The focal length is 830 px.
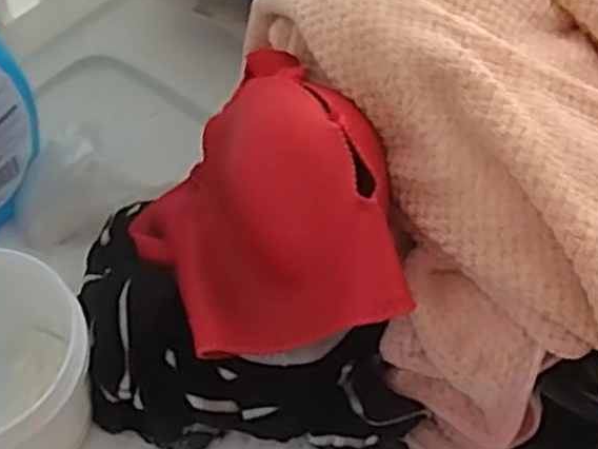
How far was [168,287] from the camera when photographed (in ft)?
1.69

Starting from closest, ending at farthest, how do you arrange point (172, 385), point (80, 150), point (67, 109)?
point (172, 385), point (80, 150), point (67, 109)

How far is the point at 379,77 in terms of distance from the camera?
0.45 meters

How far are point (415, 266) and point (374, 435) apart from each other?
0.13 meters

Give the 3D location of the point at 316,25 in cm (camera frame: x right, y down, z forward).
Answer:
(1.0, -11.4, 47.2)

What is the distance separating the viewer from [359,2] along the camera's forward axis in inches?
18.28

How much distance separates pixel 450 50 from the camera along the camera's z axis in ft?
1.45

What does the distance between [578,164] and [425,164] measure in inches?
3.04

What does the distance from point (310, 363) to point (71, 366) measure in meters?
0.14

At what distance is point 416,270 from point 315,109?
0.356 feet

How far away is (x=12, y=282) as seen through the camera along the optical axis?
54.0 cm

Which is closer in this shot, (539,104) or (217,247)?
(539,104)

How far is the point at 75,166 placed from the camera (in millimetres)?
601

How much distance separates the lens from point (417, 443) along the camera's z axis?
537 mm

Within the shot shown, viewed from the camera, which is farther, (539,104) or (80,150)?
(80,150)

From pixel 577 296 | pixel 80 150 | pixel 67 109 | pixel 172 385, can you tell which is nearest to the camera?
pixel 577 296

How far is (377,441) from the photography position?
53.3 centimetres

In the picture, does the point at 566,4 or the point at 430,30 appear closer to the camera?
the point at 430,30

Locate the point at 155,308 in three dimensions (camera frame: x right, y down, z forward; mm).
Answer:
(-89, 52, 513)

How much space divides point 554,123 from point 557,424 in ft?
0.63

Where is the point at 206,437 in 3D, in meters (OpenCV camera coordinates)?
(-0.060, 0.137, 0.537)

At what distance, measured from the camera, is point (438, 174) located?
440mm

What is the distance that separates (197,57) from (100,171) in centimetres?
25.2
